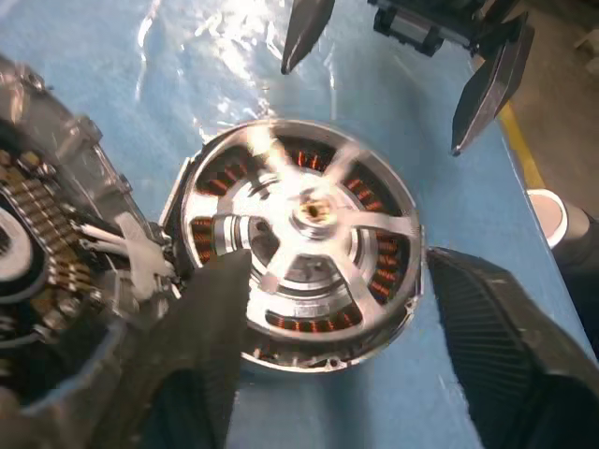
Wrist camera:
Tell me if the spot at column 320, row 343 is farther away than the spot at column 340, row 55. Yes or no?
no
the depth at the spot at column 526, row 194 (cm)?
approx. 23.5 cm
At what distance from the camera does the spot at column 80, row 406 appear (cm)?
approx. 7.0 cm
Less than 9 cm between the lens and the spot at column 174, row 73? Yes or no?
no
